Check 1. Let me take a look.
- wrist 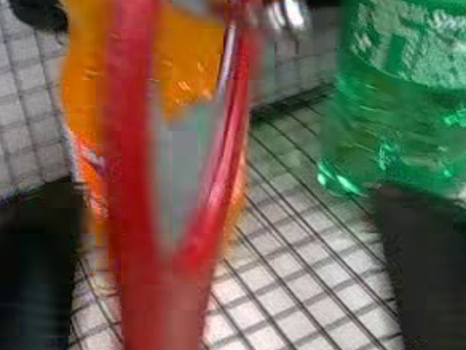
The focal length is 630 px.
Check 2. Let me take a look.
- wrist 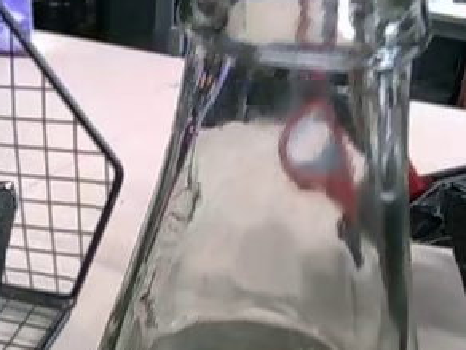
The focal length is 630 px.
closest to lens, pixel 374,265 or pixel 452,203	Pixel 374,265.
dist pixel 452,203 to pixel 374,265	3.0 centimetres.
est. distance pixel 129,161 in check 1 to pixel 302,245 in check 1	19.9 centimetres.
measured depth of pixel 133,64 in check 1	6.0 centimetres.
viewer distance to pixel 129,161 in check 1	6.3 centimetres.
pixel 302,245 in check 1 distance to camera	25.6 centimetres.
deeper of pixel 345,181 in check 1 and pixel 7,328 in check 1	Pixel 345,181 in check 1.
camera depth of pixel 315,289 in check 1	23.9 centimetres.
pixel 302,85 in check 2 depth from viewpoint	7.8 centimetres.
